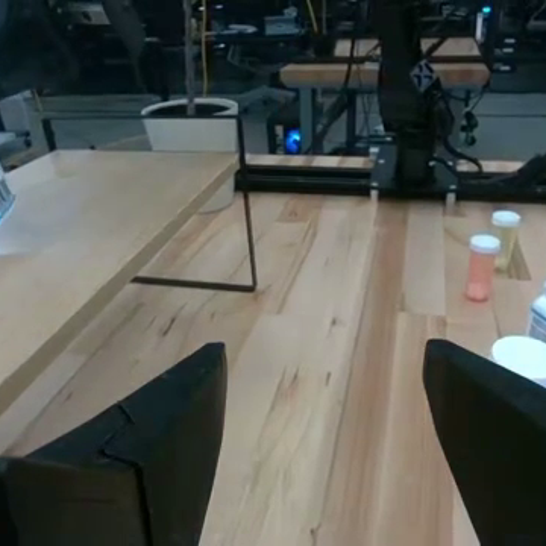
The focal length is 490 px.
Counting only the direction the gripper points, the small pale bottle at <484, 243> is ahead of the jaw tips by 348 mm.
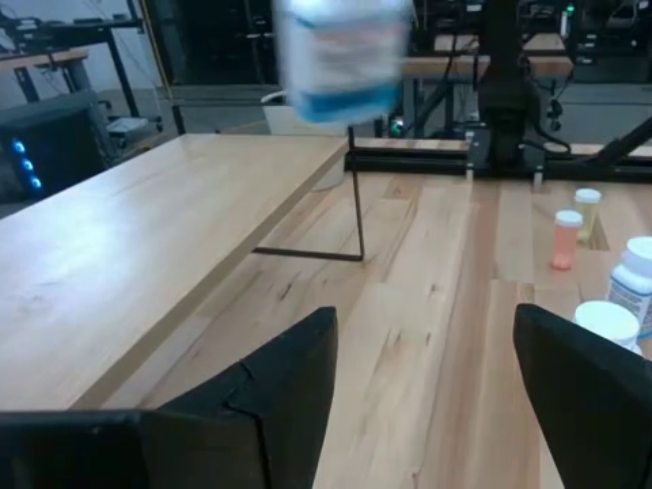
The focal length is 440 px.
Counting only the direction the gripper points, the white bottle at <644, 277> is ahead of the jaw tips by 231 mm.
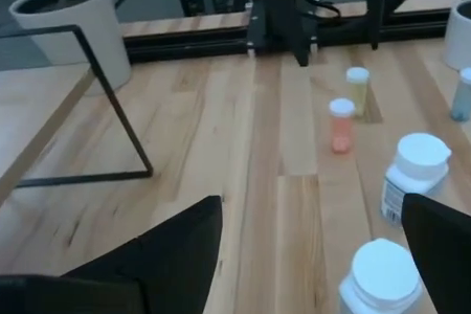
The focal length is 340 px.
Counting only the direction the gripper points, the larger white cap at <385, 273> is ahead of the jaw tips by 69 mm.
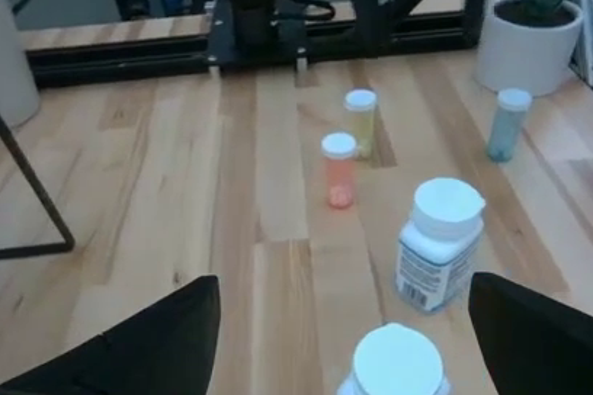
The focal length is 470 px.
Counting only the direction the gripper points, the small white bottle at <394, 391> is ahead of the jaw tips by 65 mm.
